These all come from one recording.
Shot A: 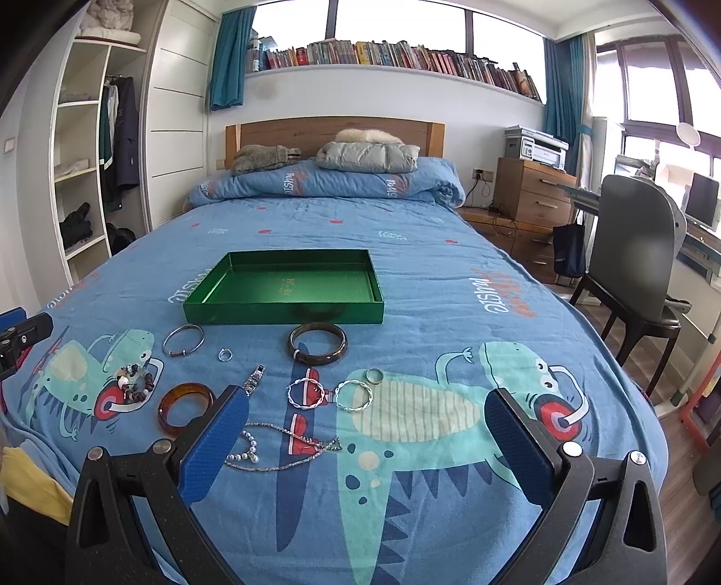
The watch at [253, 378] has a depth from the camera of 29 centimeters.
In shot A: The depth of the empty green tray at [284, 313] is 37 centimeters.
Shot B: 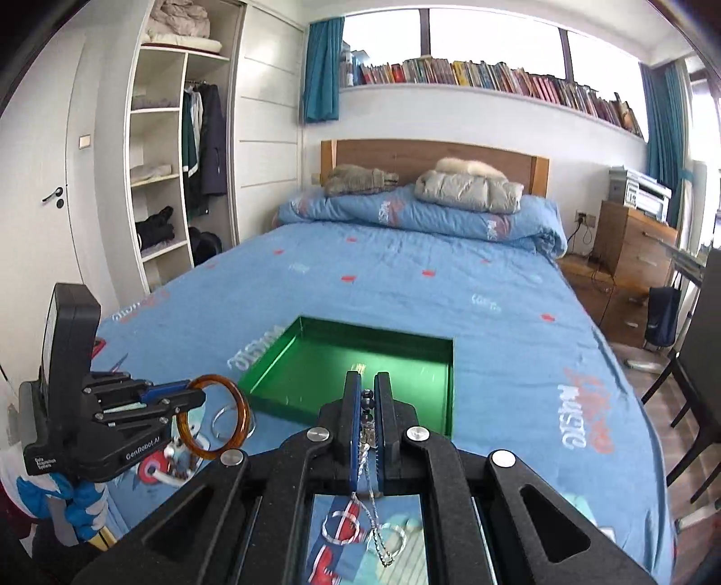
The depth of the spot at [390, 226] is 138 centimeters.
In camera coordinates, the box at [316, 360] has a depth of 47 centimeters.
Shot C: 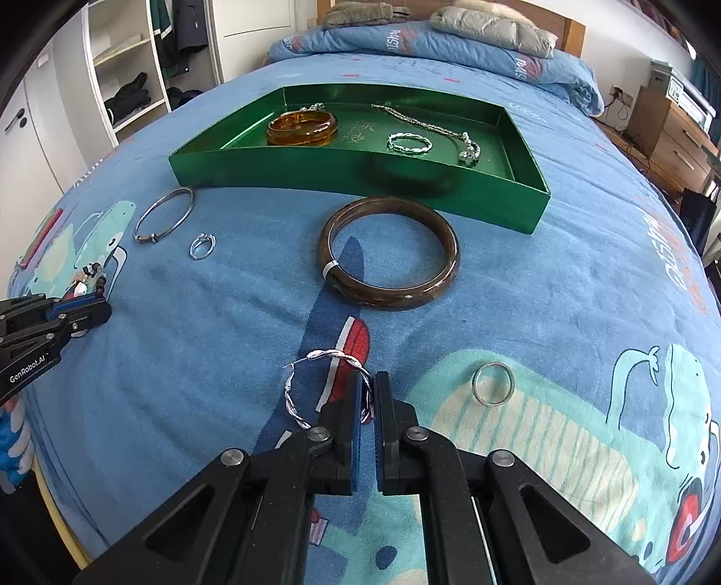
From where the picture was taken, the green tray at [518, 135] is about 19 centimeters away.
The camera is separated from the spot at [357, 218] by 16 centimeters.
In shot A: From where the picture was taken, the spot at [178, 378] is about 28 centimeters away.
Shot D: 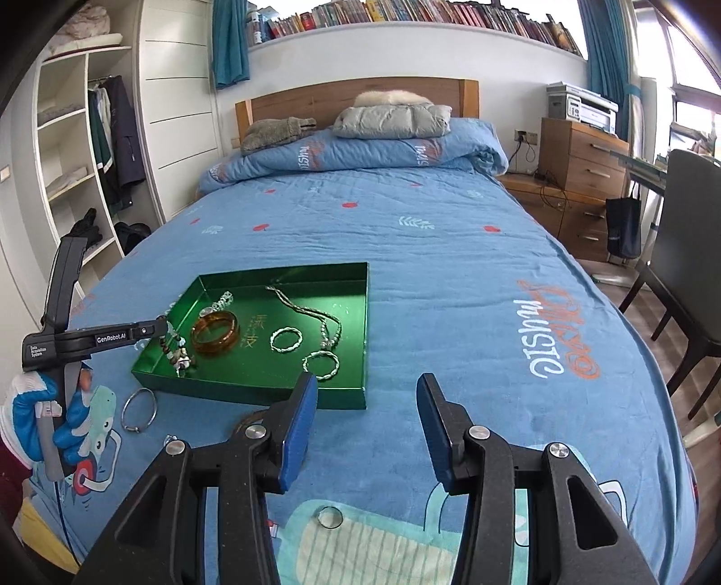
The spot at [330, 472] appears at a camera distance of 21 centimeters.
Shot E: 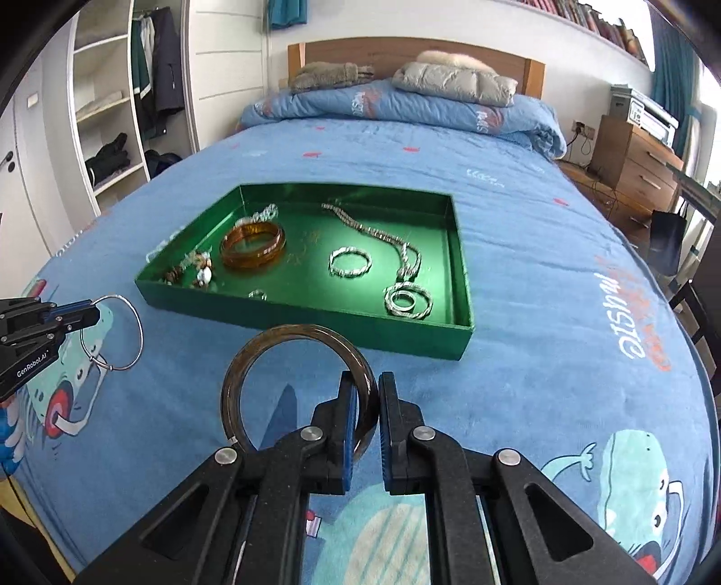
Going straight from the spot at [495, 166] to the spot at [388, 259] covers 56 centimeters.
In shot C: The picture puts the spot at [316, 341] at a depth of 12 centimeters.
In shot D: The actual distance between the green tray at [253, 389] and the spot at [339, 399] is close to 8 centimeters.
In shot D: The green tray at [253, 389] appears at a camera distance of 24 centimeters.
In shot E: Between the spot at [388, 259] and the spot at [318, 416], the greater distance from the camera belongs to the spot at [388, 259].
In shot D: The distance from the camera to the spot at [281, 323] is 36 centimeters.
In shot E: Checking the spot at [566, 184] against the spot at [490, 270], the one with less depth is the spot at [490, 270].
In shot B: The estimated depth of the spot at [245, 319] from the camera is 59 centimeters.
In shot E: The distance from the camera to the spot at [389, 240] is 29 centimeters.
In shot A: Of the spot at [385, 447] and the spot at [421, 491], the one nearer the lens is the spot at [421, 491].
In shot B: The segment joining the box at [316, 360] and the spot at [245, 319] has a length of 23 centimeters.
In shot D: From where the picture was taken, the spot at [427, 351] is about 31 centimeters away.
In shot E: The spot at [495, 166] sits 60 centimeters from the camera.
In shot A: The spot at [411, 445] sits 24 centimeters from the camera.
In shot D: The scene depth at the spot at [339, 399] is 24 centimeters.
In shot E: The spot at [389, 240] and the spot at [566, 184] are 74 centimeters apart.
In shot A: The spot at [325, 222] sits 91 centimeters from the camera.
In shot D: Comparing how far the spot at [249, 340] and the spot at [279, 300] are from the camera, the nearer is the spot at [249, 340].
